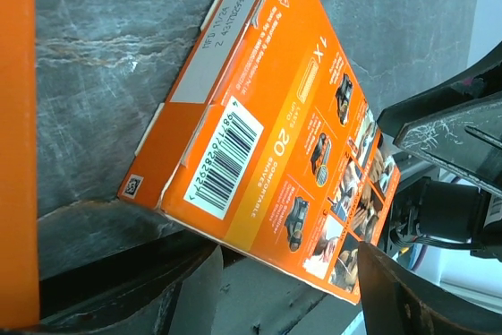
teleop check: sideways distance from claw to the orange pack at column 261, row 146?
Left 0.9 cm.
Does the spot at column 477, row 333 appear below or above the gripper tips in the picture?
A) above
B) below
B
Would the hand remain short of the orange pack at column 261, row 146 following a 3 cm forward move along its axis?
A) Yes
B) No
B
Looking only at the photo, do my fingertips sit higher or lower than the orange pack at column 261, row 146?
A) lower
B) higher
A
